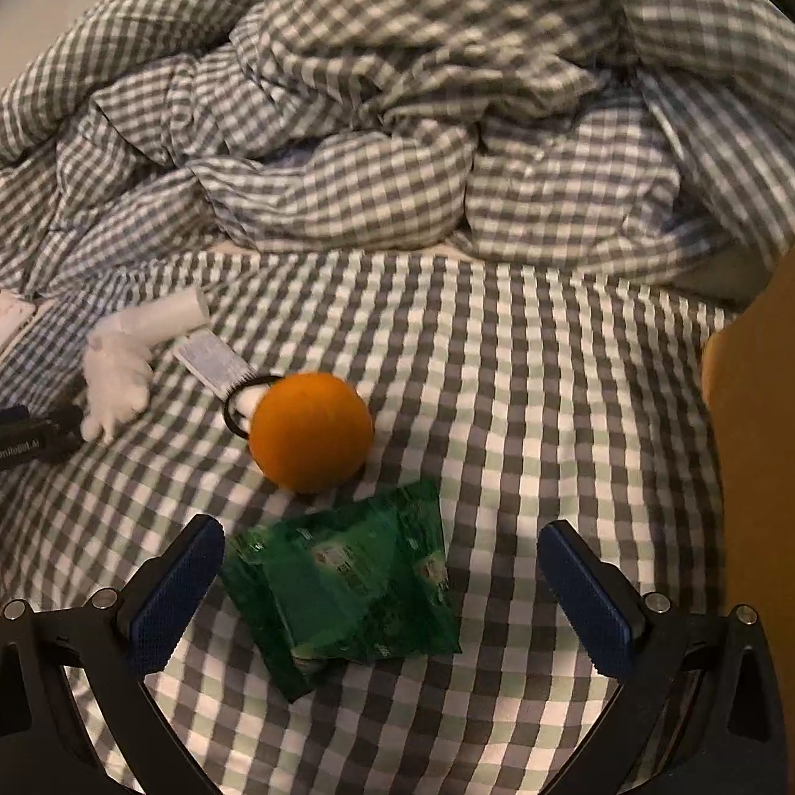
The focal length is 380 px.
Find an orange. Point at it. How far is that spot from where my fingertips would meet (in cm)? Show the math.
Where the fingertips would meet: pixel (386, 514), depth ≈ 12.9 cm
Orange: pixel (309, 426), depth ≈ 15.4 cm
Ahead = object depth - fingertip depth = 15.4 - 12.9 = 2.5 cm
Right of the fingertips ≈ -3.1 cm
Down from the fingertips ≈ -3.0 cm
Distance = √(ahead² + right² + down²) = √(2.5² + (-3.1)² + (-3.0)²) = 5.0 cm
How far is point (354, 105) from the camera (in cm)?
22.8
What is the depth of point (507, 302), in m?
0.238
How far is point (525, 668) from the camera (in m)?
0.109
